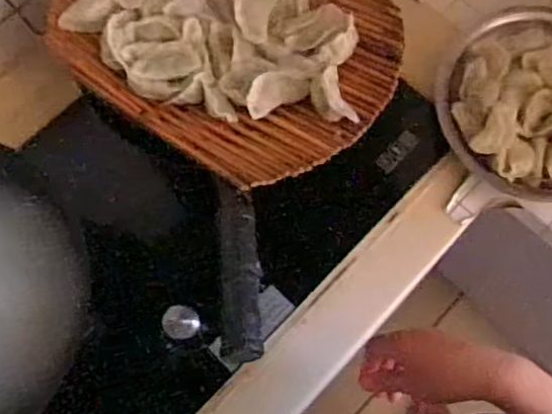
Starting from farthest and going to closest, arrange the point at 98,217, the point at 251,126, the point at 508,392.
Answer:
the point at 98,217, the point at 251,126, the point at 508,392

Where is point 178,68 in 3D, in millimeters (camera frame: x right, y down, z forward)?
(-97, -145, 662)

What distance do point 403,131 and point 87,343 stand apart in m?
0.442

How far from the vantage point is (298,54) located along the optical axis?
648 mm

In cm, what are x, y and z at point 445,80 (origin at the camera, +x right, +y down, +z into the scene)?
(21.4, -16.0, 75.1)

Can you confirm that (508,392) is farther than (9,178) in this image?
No

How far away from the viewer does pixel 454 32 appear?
2.627 feet

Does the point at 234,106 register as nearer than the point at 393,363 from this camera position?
No

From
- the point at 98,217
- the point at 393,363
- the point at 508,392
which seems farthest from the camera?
the point at 98,217

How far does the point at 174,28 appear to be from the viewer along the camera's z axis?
666 millimetres

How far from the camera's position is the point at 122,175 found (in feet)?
2.333

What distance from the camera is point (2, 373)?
2.265ft

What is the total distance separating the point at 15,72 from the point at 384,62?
47.6cm

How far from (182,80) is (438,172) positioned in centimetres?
32.1

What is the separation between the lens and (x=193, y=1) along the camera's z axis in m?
0.678

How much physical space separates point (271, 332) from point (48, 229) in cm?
26.7

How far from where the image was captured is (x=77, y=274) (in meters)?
0.713

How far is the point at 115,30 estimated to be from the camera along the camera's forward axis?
0.671 meters

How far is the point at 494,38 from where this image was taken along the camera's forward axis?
76.1 cm

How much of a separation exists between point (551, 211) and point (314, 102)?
336 mm

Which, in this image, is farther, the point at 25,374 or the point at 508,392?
the point at 25,374

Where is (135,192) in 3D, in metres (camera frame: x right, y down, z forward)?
(-0.151, -0.016, 0.713)

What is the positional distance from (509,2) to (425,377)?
0.556m
